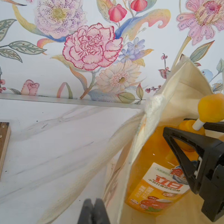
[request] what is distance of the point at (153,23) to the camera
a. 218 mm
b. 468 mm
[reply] b
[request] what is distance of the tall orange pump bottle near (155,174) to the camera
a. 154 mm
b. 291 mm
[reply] b
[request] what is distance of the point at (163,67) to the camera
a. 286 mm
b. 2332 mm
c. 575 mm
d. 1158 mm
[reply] c
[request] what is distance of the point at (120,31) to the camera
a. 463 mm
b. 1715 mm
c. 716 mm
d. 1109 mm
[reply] a
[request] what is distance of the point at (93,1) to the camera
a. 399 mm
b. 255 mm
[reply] a
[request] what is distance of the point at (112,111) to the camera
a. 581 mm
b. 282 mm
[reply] a
